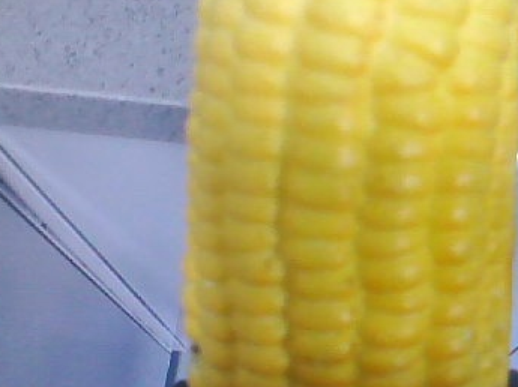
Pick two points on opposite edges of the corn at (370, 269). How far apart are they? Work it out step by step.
Real size ≈ 4.1 cm
Opposite edges: (187, 266), (510, 272)
Size in pixels = √((510 - 187)² + (272 - 266)²) = 323 px
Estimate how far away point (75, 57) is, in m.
0.352
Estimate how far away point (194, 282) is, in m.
0.091
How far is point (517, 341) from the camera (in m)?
0.772
